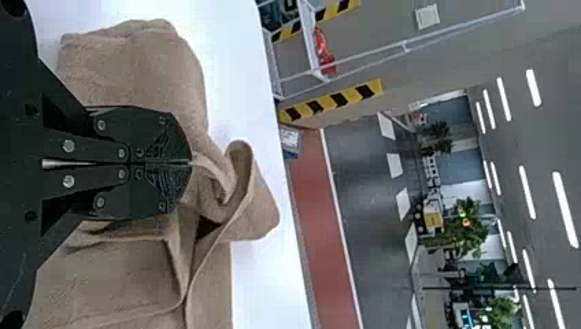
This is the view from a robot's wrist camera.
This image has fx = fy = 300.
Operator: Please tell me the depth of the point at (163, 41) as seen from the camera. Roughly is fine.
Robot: Its depth is about 1 ft.
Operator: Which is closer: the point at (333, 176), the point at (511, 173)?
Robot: the point at (333, 176)
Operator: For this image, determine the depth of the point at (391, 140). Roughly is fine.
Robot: It's roughly 24 ft from the lens.
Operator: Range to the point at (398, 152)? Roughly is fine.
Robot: It's about 26 ft away.
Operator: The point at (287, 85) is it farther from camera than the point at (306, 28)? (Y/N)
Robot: Y.
